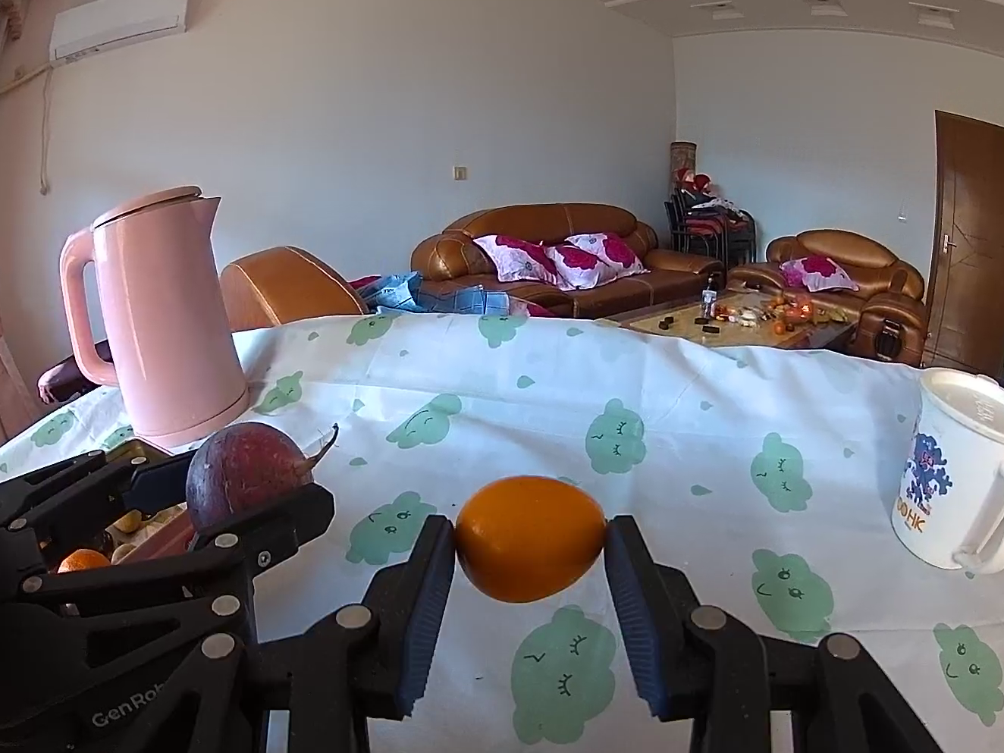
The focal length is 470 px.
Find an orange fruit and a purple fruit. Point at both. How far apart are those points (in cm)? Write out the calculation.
Orange fruit: pixel (527, 537), depth ≈ 11.2 cm
Purple fruit: pixel (245, 465), depth ≈ 13.1 cm
Gap in the image plane ≈ 9.3 cm
Depth gap = 13.1 − 11.2 = 1.9 cm
Straight-line distance = √(gap in the image plane² + depth gap²) = √(9.3² + 1.9²) = 9.5 cm
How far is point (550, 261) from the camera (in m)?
2.548
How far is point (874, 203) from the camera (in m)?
2.757
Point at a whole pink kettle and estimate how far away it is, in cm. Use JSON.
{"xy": [177, 369], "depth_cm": 33.2}
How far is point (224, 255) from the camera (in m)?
1.947
